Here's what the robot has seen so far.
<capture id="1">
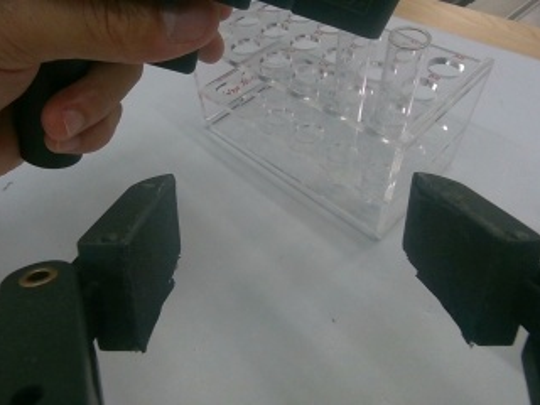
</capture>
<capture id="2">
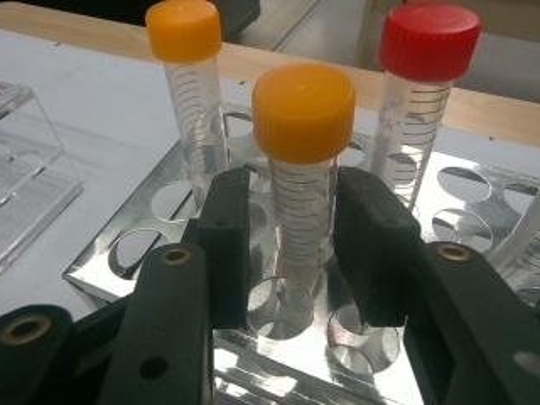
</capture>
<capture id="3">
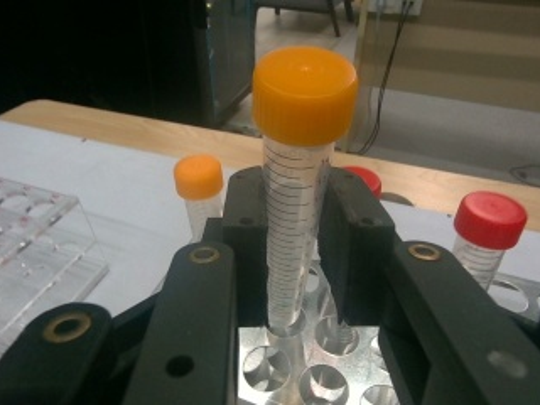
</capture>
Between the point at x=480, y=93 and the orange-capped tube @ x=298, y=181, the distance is 58.0 inches.
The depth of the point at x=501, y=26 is 45.5 inches.
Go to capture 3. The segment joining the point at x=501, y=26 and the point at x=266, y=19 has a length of 111.8 inches.
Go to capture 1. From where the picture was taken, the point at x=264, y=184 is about 9.4 inches away.
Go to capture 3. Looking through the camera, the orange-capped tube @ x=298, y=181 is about 3.1 inches away.
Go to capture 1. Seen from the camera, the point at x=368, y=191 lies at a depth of 7.4 inches.
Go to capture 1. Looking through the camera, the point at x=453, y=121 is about 8.4 inches away.
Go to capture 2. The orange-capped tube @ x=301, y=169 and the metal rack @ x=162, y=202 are 2.8 inches apart.
